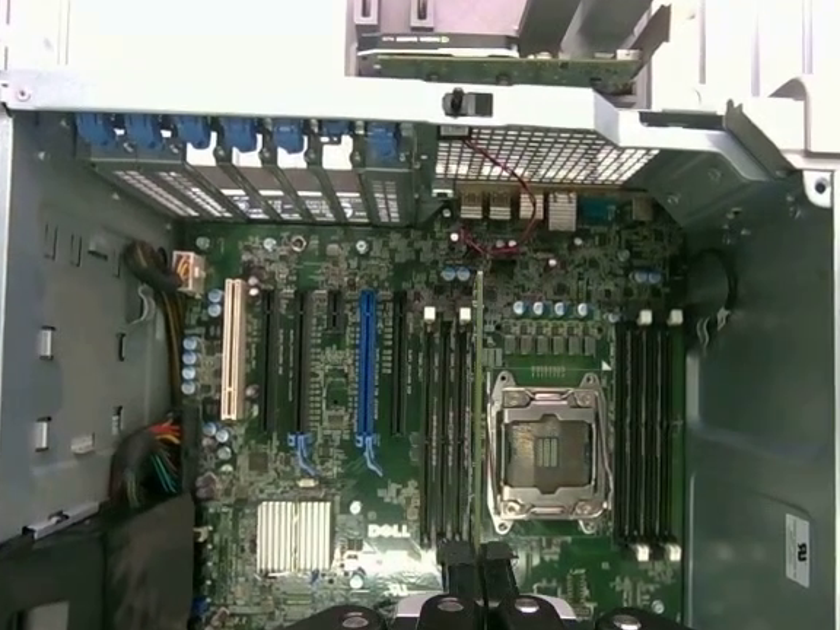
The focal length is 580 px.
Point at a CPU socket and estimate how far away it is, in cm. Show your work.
Location: (547, 451)
Edge pixels: (549, 387), (549, 519)
Size in pixels = 519 - 387 = 132 px
Actual size ~ 8.4 cm
Distance from the camera = focal length * actual size / size in pixels = 580 * 8.4 / 132 = 36.9 cm
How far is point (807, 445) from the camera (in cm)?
25.8
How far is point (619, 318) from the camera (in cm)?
37.3
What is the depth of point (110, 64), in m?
0.381
